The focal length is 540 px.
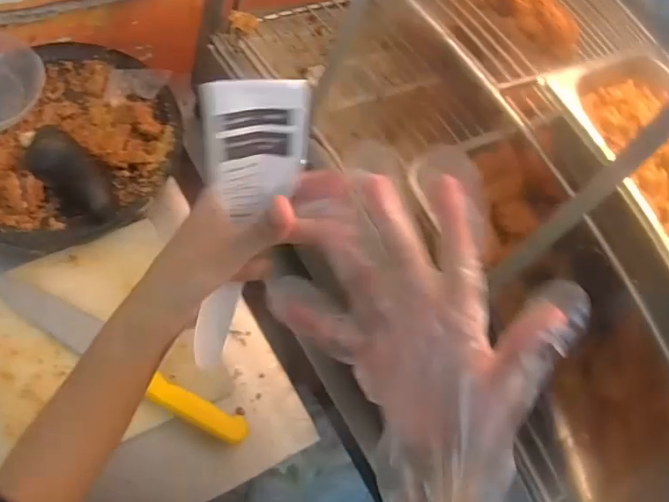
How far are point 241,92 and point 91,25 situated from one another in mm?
618

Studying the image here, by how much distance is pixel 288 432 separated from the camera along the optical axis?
24.79 inches

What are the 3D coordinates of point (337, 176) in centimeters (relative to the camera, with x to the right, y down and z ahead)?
(0.2, -4.4, 32.3)

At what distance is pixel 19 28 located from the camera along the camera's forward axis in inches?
26.20

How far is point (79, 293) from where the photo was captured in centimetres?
59.2

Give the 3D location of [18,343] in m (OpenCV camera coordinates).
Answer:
(-0.364, 0.109, 0.549)

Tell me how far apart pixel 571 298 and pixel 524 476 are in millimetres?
311

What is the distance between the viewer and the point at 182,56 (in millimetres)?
901

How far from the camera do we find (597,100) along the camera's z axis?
1.514ft

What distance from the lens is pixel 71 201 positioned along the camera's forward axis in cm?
60.3

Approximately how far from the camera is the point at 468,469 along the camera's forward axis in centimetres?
29.9

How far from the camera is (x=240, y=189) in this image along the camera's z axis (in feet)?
1.069

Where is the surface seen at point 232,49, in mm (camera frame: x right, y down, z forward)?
(-129, -274, 691)

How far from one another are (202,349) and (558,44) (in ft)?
1.479

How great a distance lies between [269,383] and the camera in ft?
2.111
